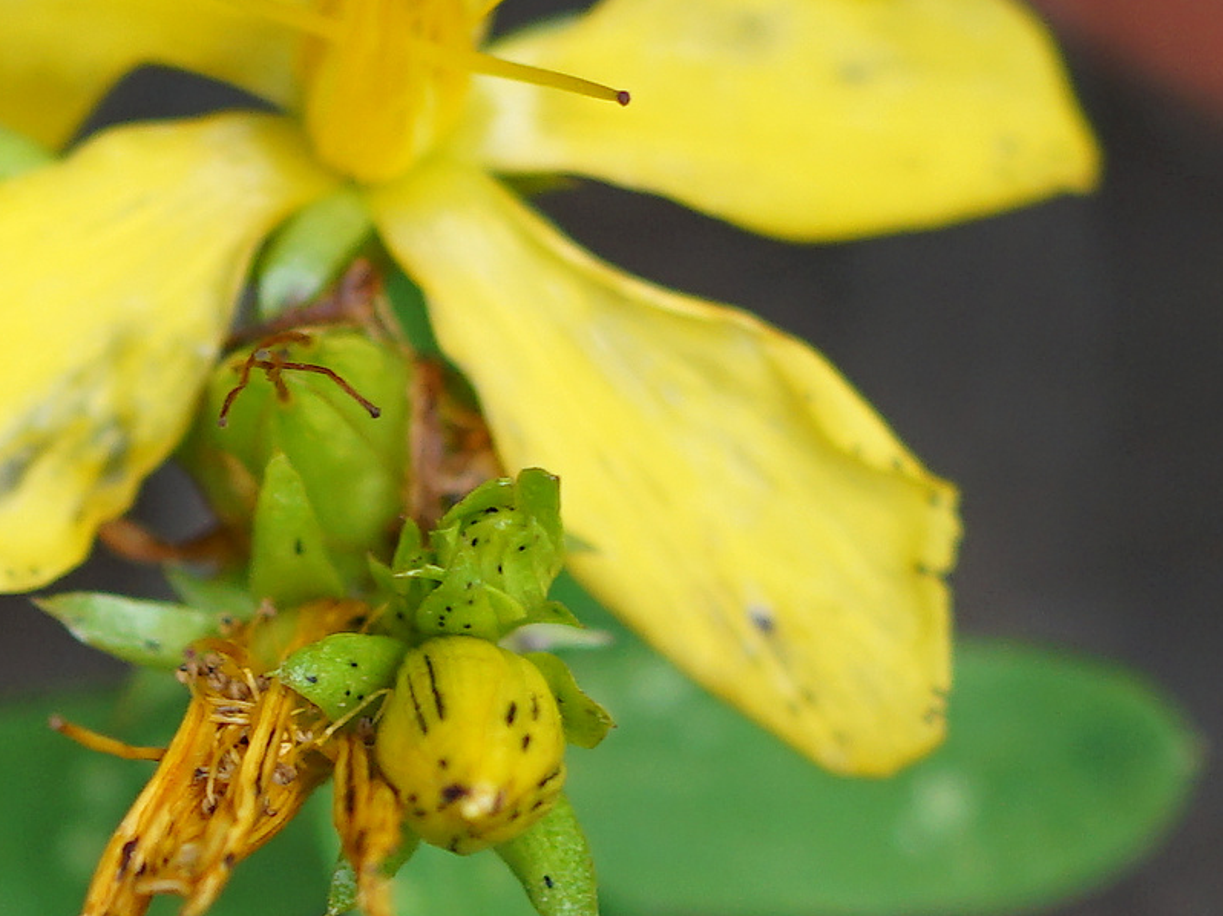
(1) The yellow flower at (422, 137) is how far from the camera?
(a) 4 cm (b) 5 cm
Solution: (b) 5 cm
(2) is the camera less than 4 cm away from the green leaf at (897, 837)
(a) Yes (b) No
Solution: (b) No
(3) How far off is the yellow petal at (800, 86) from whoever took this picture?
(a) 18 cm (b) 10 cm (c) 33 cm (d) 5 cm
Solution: (d) 5 cm
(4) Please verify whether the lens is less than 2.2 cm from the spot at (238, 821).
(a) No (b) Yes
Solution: (a) No
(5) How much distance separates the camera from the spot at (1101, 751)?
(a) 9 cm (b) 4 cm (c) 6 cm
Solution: (c) 6 cm
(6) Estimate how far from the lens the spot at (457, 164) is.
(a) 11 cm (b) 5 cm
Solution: (b) 5 cm
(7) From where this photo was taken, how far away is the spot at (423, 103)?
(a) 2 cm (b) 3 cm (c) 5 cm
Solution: (c) 5 cm
